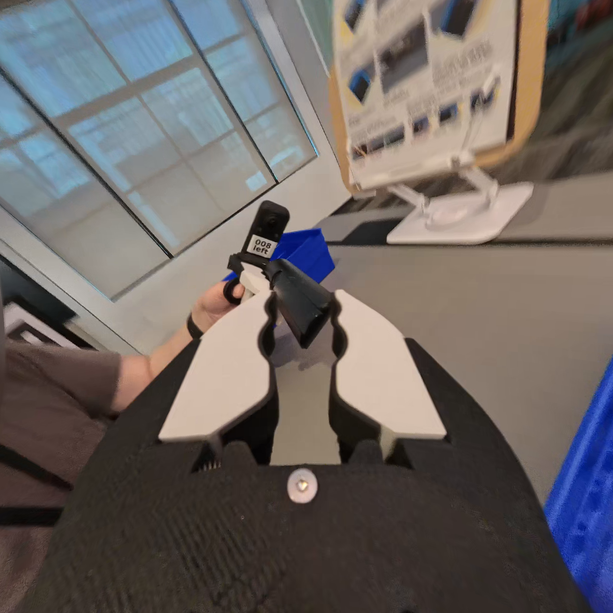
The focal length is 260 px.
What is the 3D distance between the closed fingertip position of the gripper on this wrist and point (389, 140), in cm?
42.3

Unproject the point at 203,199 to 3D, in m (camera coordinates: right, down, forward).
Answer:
(-1.129, -1.175, 2.821)

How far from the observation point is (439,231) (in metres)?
0.50

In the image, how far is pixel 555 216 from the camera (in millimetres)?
375

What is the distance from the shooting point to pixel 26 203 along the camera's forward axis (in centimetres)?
214.5

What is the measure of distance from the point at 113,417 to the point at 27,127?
9.835 ft

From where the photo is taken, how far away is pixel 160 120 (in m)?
2.51

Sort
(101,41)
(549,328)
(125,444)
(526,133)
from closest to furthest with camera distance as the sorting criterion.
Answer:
(125,444) < (549,328) < (526,133) < (101,41)

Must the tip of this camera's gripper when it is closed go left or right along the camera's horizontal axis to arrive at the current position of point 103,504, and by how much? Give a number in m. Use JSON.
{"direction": "left", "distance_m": 0.039}

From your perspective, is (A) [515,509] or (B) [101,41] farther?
(B) [101,41]

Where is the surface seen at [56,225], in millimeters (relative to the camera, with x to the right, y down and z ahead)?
(-2200, -714, 2259)

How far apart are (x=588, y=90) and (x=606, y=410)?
3.96 m

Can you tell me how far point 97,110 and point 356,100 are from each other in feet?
9.79

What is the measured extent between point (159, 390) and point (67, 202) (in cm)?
316.2

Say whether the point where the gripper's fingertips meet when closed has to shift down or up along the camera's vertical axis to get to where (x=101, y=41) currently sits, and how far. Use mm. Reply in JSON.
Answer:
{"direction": "up", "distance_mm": 2261}

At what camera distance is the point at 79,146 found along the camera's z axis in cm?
225.3

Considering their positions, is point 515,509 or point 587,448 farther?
point 587,448

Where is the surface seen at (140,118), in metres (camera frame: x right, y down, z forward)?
(-1.573, -1.775, 2.430)

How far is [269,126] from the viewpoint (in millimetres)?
3038

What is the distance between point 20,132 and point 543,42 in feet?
10.86

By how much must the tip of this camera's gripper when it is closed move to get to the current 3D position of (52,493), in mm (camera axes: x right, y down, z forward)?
(-278, 211, 137)

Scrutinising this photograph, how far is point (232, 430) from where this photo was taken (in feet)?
0.21

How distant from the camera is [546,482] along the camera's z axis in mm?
186

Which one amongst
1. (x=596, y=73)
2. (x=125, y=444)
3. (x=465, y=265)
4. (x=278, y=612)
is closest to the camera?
(x=278, y=612)

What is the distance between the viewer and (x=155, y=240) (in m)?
2.65

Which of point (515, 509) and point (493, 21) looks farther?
point (493, 21)

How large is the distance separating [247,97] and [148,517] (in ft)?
12.23
